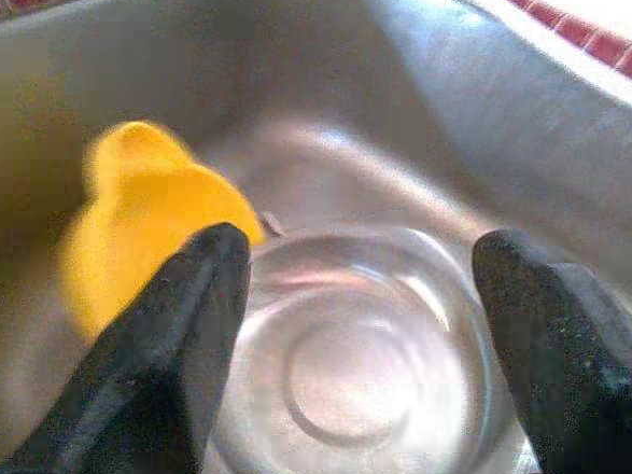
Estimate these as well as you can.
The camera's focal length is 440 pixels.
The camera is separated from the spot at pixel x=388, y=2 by 10.1 inches.
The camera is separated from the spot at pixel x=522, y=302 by 3.0 inches.
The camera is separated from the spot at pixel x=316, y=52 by 11.4 inches.
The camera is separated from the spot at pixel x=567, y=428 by 2.5 inches.
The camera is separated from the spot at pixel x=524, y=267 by 3.0 inches.
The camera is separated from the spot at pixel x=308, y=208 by 12.6 inches.
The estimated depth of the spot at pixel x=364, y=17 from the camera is 10.5 inches.
